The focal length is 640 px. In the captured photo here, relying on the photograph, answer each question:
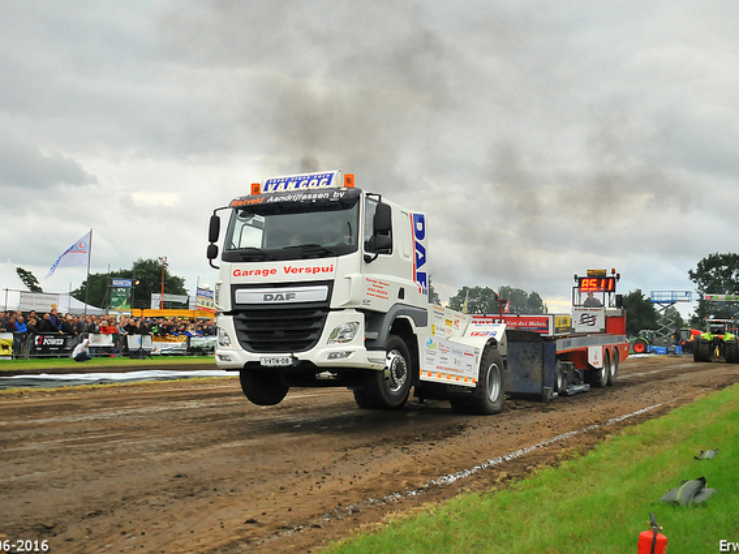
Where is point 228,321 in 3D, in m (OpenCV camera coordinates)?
(-1.94, 0.61, 8.87)

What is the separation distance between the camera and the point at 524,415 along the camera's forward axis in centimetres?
1125

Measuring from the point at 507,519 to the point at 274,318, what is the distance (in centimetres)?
462

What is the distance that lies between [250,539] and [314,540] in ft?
1.44

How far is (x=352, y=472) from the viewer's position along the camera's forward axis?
647cm

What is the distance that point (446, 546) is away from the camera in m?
4.16

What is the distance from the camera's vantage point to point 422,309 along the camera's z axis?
32.6ft

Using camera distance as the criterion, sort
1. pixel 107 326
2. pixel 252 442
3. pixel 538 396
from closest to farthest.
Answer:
pixel 252 442
pixel 538 396
pixel 107 326

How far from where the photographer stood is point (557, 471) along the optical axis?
641cm

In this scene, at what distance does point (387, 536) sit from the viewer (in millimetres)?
4346

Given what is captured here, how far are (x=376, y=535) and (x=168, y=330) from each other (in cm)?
2556

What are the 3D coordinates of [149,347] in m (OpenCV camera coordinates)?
(-8.52, 2.72, 24.99)

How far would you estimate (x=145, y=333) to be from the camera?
989 inches

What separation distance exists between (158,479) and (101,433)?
8.60 ft

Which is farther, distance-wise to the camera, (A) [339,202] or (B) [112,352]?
(B) [112,352]

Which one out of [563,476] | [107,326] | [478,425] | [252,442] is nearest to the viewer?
[563,476]

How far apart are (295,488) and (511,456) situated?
2.79 m

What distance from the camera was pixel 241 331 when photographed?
28.7ft

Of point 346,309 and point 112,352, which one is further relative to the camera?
point 112,352

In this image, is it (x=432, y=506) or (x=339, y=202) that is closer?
(x=432, y=506)

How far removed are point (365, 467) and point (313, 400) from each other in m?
6.09

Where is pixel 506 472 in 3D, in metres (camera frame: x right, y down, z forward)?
(1.40, 1.99, 6.50)

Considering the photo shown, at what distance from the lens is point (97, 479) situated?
229 inches
